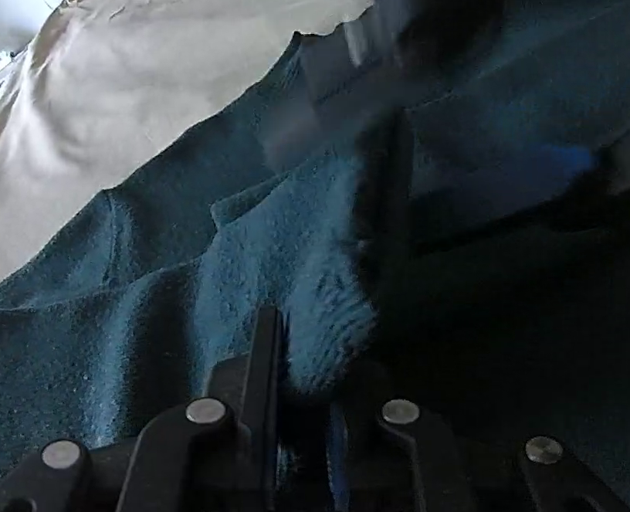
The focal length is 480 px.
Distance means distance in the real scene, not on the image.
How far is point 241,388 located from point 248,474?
2.1cm

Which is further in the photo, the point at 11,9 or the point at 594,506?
the point at 11,9

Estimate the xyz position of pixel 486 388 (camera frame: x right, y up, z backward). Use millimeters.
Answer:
(51, -40, -130)

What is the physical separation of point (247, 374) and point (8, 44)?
2037mm

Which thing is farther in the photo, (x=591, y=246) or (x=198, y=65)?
(x=198, y=65)

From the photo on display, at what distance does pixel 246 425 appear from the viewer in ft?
0.254

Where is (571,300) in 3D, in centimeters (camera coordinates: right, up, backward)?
(8.2, -1.7, -13.7)

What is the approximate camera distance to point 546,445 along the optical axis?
69mm

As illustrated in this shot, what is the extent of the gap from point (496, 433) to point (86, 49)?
2.331ft

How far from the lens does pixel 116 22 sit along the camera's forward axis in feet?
2.048

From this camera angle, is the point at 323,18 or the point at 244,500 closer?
the point at 244,500

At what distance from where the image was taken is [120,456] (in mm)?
68

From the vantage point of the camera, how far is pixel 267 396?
8.4 centimetres

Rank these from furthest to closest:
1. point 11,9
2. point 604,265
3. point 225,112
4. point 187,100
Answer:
point 11,9 → point 187,100 → point 225,112 → point 604,265

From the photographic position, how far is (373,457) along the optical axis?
74mm

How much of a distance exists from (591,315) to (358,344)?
3.45 inches

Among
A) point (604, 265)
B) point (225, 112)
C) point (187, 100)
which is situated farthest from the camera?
point (187, 100)

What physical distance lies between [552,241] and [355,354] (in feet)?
0.312

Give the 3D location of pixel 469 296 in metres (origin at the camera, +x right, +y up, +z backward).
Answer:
(0.051, -0.014, -0.150)

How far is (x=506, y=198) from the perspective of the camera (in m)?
0.120

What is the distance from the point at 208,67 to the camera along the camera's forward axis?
37.0 cm

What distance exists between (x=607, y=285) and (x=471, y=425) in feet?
0.210

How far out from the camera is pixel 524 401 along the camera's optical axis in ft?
0.403
